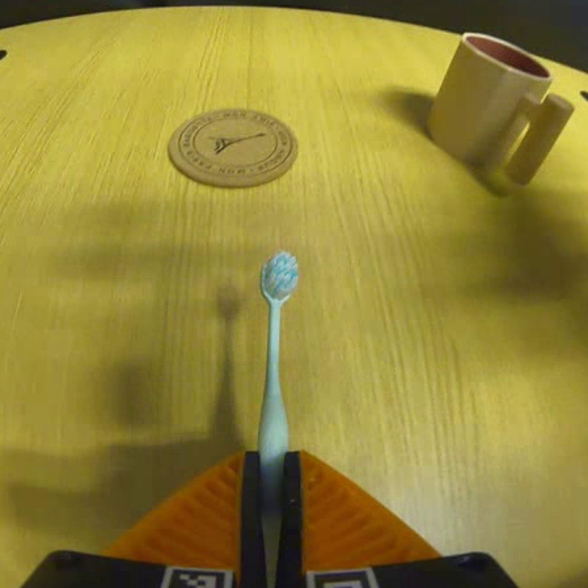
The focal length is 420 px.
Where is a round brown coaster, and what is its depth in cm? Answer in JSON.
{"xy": [233, 144], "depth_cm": 27.8}
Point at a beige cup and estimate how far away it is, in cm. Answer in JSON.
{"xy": [495, 108], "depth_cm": 24.2}
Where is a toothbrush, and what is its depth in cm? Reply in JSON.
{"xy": [280, 275], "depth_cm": 17.0}
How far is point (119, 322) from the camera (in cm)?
19.6
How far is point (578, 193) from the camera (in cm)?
30.2
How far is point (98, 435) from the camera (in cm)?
16.3
